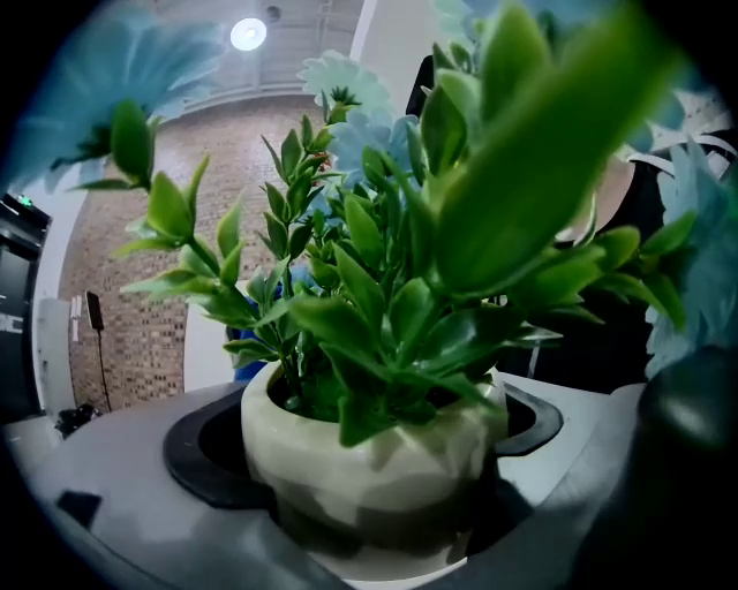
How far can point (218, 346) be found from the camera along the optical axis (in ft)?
3.701

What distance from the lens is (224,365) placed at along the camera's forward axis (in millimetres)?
1082
